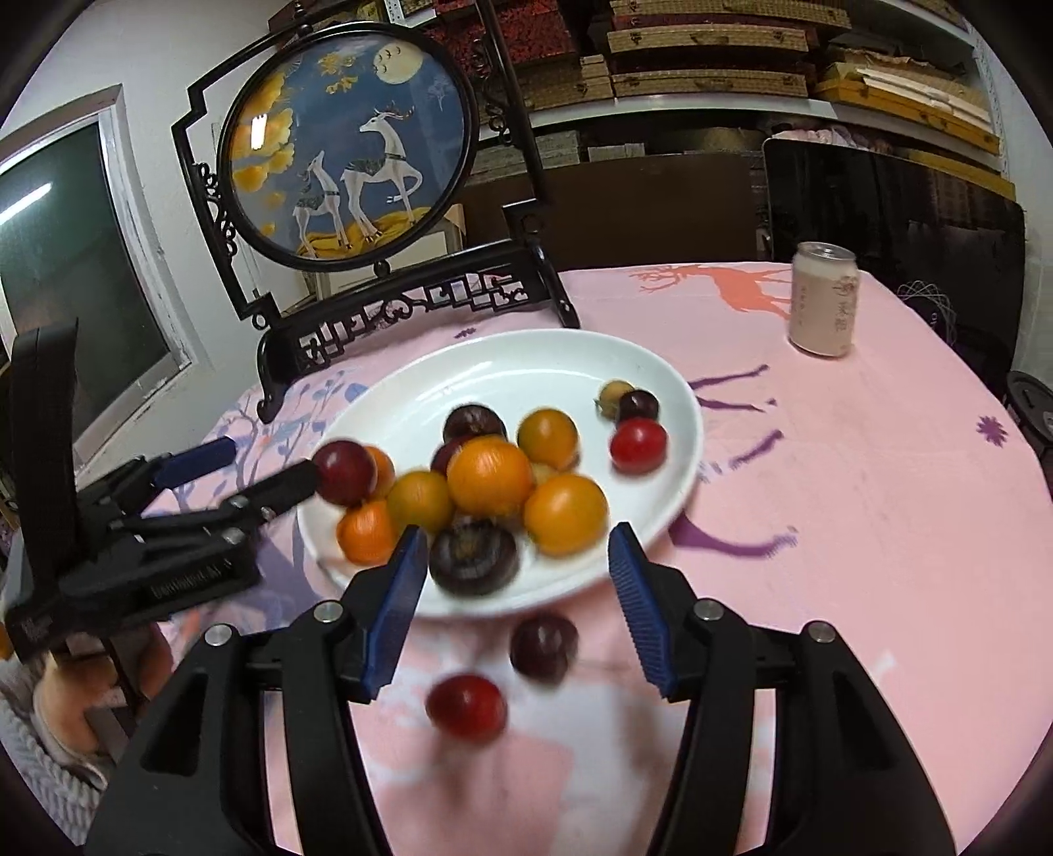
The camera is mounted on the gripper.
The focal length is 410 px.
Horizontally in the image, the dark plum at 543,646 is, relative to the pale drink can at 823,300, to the left.
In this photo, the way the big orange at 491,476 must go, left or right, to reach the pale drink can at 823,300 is right.
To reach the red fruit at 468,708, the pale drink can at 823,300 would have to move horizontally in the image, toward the left.
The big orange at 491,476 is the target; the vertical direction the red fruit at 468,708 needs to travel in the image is up.
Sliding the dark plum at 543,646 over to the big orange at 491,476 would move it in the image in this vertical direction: up.
